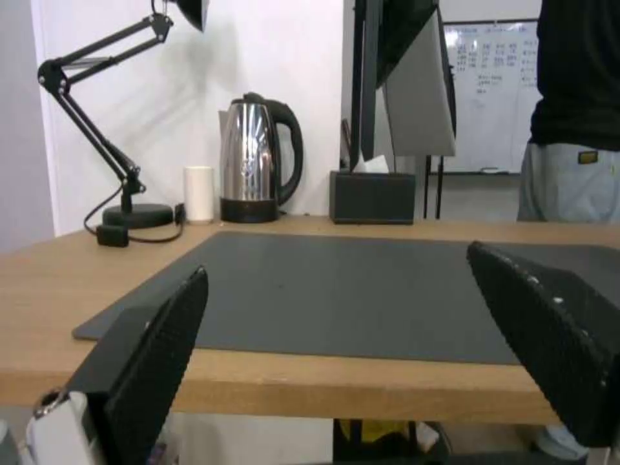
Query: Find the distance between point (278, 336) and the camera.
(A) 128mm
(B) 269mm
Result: (B) 269mm
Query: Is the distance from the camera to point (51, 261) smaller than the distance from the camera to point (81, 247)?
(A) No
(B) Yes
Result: (B) Yes
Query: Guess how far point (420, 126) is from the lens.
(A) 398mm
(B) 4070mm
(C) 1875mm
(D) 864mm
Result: (C) 1875mm
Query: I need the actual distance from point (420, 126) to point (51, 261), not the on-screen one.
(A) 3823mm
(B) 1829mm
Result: (B) 1829mm
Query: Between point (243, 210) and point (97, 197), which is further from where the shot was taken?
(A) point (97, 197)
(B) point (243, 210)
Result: (A) point (97, 197)
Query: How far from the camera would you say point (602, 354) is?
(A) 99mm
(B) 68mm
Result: (B) 68mm
